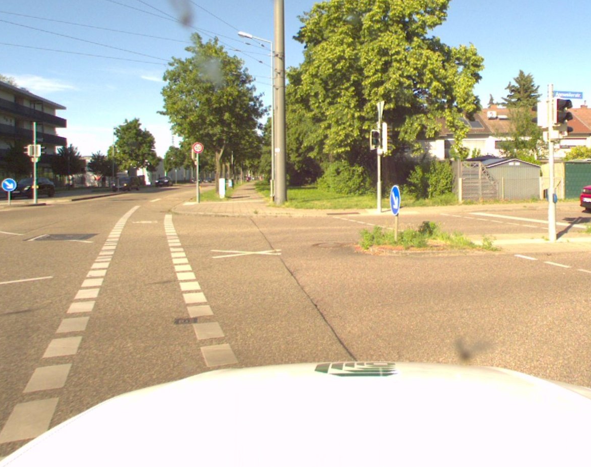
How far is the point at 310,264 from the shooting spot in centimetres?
853

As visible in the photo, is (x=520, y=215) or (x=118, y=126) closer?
(x=520, y=215)

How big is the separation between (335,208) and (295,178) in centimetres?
4082

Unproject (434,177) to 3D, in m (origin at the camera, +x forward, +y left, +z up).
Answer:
(21.59, -6.35, 2.50)

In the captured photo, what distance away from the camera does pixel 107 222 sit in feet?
55.2

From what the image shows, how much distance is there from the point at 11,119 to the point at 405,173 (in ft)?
204

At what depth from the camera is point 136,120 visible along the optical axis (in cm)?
7156

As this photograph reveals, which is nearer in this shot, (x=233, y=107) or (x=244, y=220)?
(x=244, y=220)

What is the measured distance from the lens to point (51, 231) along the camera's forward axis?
14137mm

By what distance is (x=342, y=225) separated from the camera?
14675mm

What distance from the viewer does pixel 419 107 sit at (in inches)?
864

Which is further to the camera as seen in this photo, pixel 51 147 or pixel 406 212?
pixel 51 147

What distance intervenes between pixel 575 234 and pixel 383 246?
210 inches

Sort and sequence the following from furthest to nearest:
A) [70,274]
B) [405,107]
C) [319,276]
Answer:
[405,107]
[70,274]
[319,276]

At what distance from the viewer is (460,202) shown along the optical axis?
20517 millimetres

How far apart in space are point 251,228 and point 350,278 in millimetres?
7468

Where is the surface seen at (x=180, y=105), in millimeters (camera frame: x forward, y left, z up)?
(36344, 8296, 9377)

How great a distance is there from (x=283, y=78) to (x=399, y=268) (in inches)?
638

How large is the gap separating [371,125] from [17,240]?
1336 cm

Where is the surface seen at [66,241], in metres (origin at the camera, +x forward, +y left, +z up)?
(11.91, 5.12, -0.12)

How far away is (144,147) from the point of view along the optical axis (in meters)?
80.4

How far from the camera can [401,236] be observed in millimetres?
10190

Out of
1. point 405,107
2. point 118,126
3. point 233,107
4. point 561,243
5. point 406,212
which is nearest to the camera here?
point 561,243
